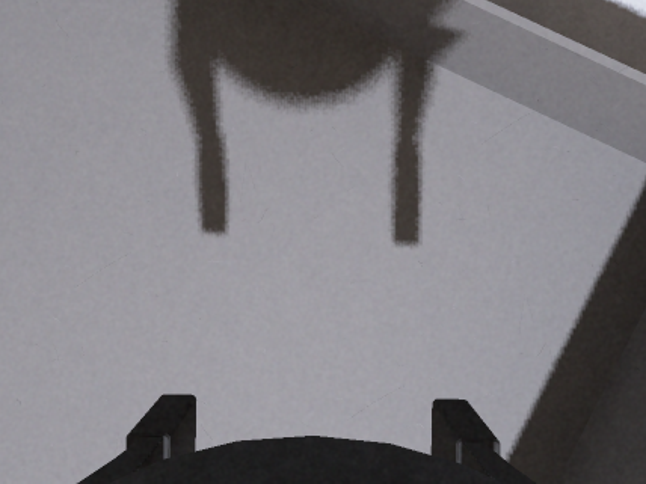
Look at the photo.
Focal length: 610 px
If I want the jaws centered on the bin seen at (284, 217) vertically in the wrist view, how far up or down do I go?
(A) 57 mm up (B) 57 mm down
(A) 57 mm up
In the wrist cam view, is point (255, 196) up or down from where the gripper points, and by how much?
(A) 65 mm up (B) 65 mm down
(A) 65 mm up
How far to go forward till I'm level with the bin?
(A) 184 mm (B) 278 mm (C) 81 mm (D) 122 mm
(C) 81 mm
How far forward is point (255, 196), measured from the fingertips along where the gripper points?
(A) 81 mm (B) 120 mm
(A) 81 mm
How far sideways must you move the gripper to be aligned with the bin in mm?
12 mm to the left
